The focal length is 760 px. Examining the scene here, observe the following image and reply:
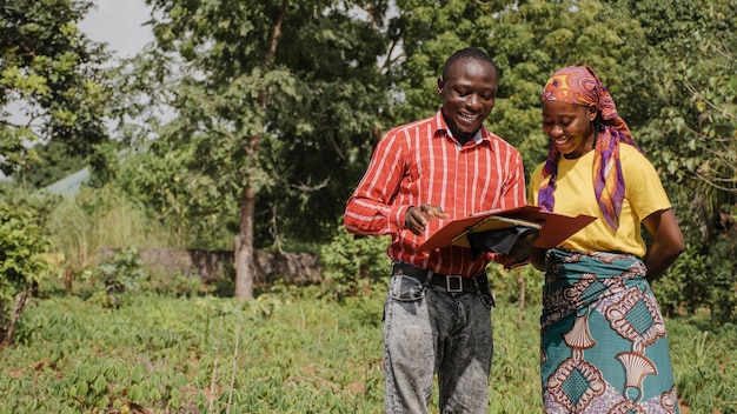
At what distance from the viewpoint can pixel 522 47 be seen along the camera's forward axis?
16.6 meters

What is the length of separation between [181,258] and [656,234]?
1587 centimetres

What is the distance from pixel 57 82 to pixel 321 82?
448 cm

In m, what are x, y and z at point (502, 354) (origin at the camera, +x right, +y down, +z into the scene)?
(1.14, 1.27, 6.54)

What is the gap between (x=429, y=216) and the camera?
234cm

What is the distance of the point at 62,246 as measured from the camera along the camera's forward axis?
722 inches

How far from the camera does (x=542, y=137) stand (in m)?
15.6

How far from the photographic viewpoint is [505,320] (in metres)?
9.07

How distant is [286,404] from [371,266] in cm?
772

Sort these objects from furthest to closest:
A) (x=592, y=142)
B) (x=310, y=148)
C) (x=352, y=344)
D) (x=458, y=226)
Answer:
(x=310, y=148) → (x=352, y=344) → (x=592, y=142) → (x=458, y=226)

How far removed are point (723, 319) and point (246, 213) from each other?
817 centimetres

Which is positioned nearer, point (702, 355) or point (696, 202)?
point (702, 355)

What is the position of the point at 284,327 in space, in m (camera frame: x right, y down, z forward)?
(-0.98, 1.40, 8.85)

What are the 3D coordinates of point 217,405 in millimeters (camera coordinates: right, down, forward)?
(-870, 1141, 4387)

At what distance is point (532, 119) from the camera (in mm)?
15680

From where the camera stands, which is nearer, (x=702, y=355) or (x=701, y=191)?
(x=702, y=355)

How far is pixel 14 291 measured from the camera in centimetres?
742

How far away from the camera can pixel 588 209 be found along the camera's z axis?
266 centimetres

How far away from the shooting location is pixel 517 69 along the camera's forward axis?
16.4 meters

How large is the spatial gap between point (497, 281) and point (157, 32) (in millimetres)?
7177

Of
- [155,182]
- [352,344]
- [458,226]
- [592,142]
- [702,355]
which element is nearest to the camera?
[458,226]

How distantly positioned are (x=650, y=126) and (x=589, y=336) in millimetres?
14022

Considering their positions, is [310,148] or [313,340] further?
[310,148]
